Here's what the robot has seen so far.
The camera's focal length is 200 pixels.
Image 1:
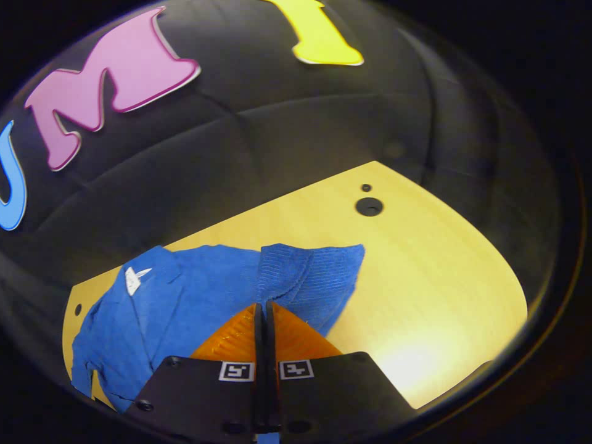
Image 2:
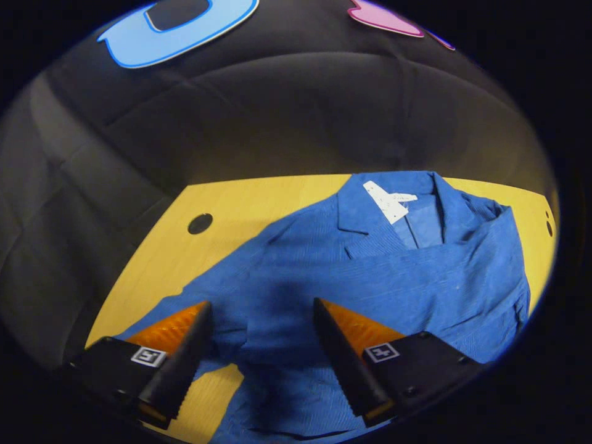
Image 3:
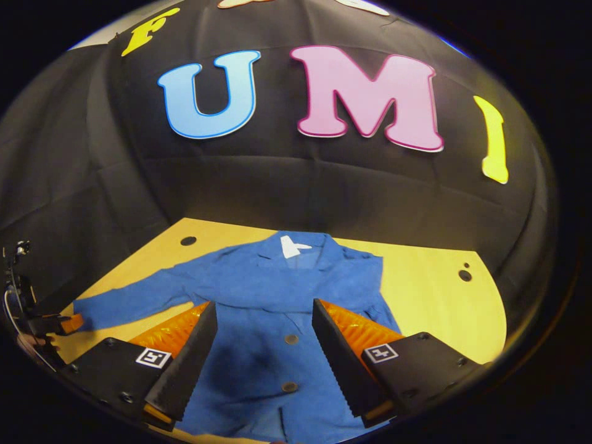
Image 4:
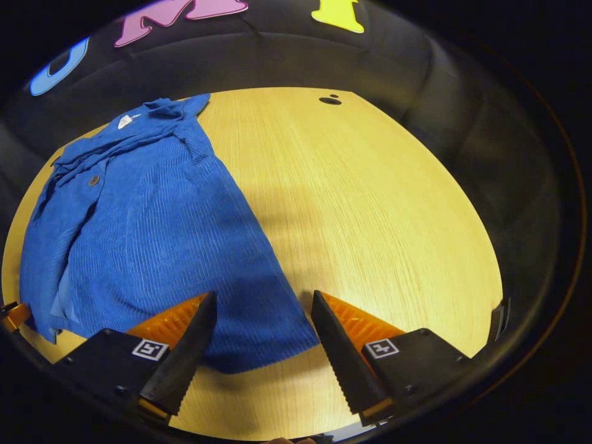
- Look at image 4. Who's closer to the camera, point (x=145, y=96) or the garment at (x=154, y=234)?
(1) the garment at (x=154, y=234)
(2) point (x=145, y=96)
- 1
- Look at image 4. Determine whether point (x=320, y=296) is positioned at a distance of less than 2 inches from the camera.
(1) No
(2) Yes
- 1
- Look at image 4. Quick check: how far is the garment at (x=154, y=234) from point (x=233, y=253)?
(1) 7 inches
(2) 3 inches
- 2
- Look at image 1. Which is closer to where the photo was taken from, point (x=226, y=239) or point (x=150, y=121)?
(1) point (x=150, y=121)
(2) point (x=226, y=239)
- 1
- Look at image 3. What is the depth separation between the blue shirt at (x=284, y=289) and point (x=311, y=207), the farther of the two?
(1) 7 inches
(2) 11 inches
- 1
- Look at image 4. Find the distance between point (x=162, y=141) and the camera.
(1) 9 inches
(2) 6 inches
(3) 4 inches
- 1
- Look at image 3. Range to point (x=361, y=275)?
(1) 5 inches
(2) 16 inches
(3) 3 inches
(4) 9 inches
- 2
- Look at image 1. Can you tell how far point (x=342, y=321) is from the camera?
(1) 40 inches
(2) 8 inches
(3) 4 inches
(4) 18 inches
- 2
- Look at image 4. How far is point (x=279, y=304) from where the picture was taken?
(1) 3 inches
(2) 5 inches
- 2
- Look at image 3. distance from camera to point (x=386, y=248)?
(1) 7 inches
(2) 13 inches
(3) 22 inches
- 3
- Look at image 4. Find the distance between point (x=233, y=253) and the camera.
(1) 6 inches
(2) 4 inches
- 1
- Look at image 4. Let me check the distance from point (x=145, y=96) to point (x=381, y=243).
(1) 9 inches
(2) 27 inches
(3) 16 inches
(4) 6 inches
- 2
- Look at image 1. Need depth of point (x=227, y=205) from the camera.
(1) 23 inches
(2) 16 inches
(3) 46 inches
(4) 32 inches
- 2
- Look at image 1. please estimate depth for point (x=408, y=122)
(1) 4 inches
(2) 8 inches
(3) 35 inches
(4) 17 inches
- 4
